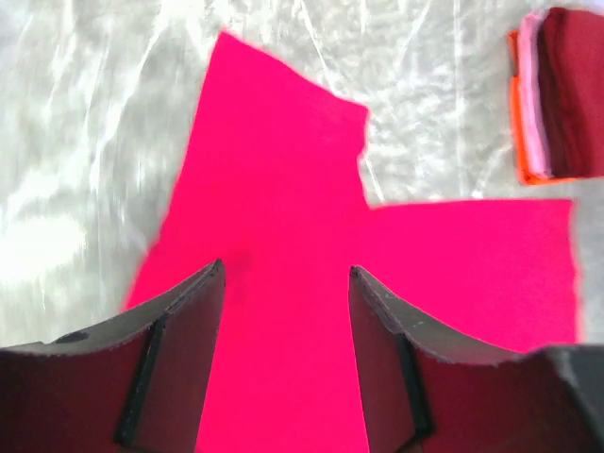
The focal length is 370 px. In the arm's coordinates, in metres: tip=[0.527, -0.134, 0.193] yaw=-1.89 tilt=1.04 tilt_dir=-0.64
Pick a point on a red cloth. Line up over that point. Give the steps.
Red cloth: at (267, 200)
Going straight down, the gripper lands at: (195, 263)
Offset right in the image ≈ 0.060 m
Offset up in the image ≈ 0.056 m
Image right, in the arm's axes = (cos(yaw), sin(yaw)) = (cos(-1.89), sin(-1.89)) = (-0.314, -0.949)
Image up, in the arm's axes = (-sin(yaw), cos(yaw)) = (0.949, -0.314)
Move = offset right × image right + offset up × image up = 0.060 × (-0.314, -0.949) + 0.056 × (0.949, -0.314) = (0.034, -0.075) m
New position = tip + move = (0.527, -0.134) + (0.034, -0.075) = (0.561, -0.209) m
Length of the move = √(0.034² + (-0.075)²) = 0.082 m
Lined up already (within 0.02 m)? 0.082 ≥ 0.02, so no
